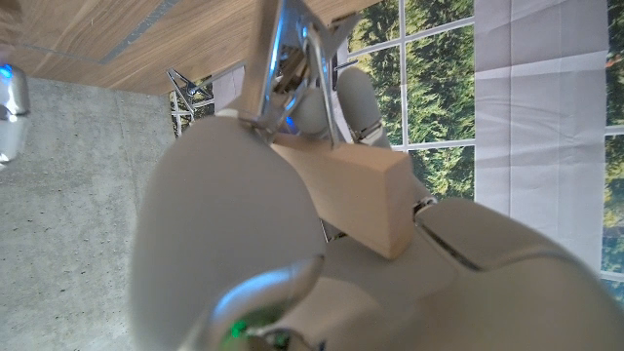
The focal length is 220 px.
Need the closer of the point at (x=359, y=109) and the point at (x=171, y=94) to the camera. Format: JSON -> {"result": "point at (x=359, y=109)"}
Estimate how far the point at (x=159, y=77) lies from the point at (x=499, y=175) in the physical scene. Measure in m. Format: JSON -> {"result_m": 0.951}
Could you tell me how far apart the point at (x=171, y=94) and the point at (x=102, y=270) really are in m? Format: JSON -> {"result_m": 0.642}
From where this photo was taken, how far away is the point at (x=563, y=136) in m? Format: JSON -> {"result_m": 0.342}
How far into the scene is the point at (x=499, y=175), counting from the camera in m? Format: JSON -> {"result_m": 0.385}
What's the z-distance of the point at (x=387, y=18) from the camera in m? Format: JSON -> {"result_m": 0.449}
